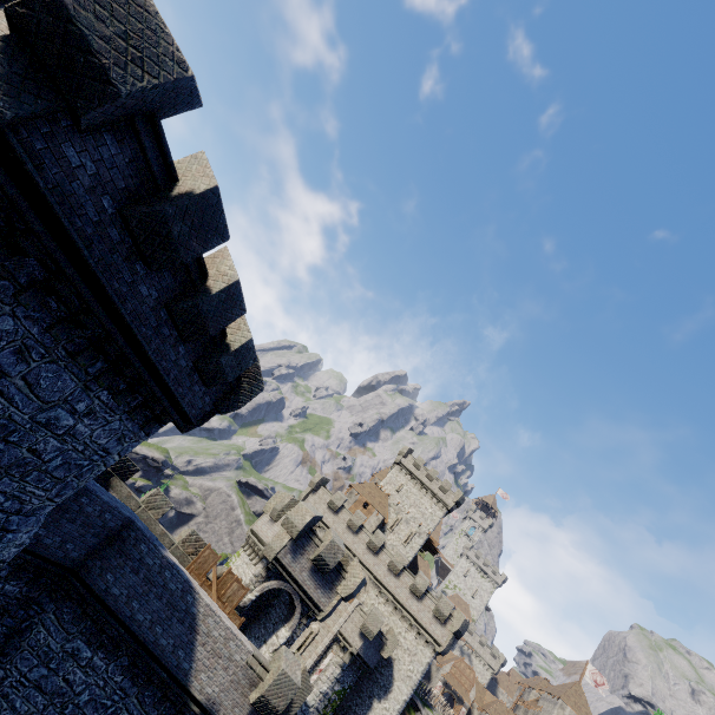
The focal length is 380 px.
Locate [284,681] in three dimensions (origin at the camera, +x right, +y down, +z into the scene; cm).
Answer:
(-334, 1477, 1738)

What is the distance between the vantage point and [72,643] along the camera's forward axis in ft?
49.6

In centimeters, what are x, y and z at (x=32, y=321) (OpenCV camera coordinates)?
(-632, -70, 724)

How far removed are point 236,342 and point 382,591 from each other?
37817 millimetres

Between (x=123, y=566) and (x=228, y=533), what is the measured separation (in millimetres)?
66178

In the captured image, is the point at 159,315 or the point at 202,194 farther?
the point at 159,315

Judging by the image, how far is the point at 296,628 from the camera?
75.3ft

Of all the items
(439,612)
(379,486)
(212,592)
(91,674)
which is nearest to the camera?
(91,674)

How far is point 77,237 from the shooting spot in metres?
6.40

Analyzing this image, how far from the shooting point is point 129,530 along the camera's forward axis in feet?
53.1

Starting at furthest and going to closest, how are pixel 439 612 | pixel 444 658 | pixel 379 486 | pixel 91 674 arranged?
pixel 444 658 → pixel 379 486 → pixel 439 612 → pixel 91 674

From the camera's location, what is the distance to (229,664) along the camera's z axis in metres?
17.0

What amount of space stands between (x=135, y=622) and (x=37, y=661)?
3.40 m

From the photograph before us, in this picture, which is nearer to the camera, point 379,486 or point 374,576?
point 374,576

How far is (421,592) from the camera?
3916 cm

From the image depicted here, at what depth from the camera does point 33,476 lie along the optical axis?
9675 millimetres

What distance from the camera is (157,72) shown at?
546 centimetres

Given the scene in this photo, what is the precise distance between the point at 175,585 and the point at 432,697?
2645 inches

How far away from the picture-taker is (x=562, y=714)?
62.5 metres

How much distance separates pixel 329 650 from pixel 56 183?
130ft

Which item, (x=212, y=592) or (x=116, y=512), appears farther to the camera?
(x=212, y=592)

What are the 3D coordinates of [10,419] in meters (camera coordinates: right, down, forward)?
(-7.61, 1.35, 8.17)

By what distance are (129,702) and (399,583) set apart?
29.4 metres
